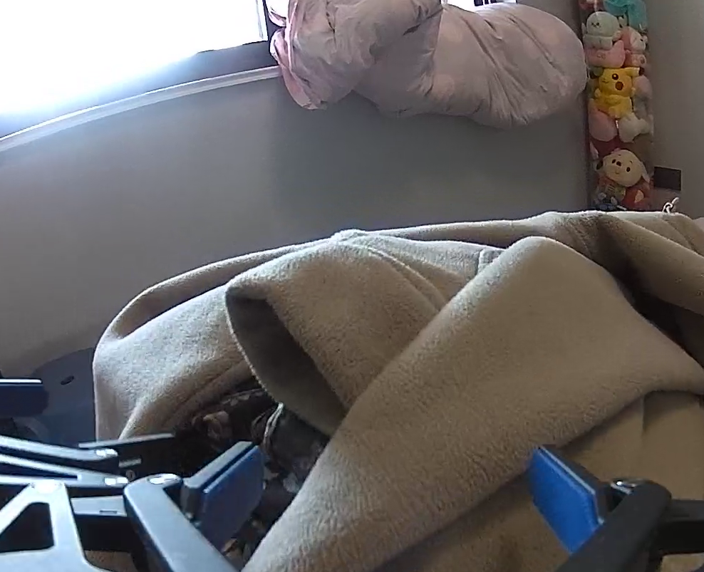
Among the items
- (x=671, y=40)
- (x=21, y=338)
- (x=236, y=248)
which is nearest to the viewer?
(x=21, y=338)

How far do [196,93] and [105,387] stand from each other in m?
0.977

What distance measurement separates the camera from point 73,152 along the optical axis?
3.327ft

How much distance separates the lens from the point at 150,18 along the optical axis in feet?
3.725

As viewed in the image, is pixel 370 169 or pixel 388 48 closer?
pixel 388 48

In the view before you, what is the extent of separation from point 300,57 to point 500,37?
2.267 ft

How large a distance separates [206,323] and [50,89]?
3.365 feet

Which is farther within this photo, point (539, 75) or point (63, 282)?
point (539, 75)

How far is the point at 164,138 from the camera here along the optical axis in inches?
43.75

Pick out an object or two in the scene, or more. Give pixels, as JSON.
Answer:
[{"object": "beige fleece garment", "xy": [479, 343]}, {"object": "dark floral garment", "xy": [264, 437]}]

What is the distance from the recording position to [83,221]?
1.055 m

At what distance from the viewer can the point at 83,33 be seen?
1.063 metres

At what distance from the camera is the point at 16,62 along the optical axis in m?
1.001

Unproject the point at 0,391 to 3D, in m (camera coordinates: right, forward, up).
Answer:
(-0.199, 0.251, -0.054)

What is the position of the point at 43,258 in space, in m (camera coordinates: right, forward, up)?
(-0.665, 1.021, 0.069)

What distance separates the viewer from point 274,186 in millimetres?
1272

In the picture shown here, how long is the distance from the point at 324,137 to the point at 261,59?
0.254 meters

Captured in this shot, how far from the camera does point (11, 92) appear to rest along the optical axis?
1011mm
